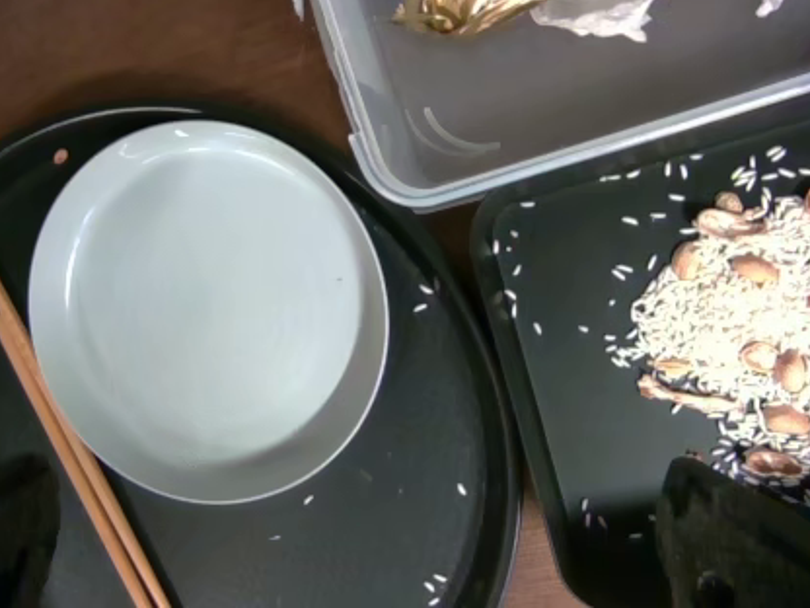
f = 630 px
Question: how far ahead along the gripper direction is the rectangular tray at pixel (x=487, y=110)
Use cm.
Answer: 22.0 cm

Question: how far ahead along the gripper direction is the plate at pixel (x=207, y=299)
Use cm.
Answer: 21.2 cm

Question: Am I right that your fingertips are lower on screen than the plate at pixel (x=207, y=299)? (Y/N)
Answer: Y

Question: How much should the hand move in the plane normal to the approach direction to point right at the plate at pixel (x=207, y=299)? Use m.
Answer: left: 0.077 m; down: 0.083 m

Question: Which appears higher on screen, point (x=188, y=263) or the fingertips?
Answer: point (x=188, y=263)

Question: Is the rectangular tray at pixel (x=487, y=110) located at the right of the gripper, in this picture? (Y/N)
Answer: Y

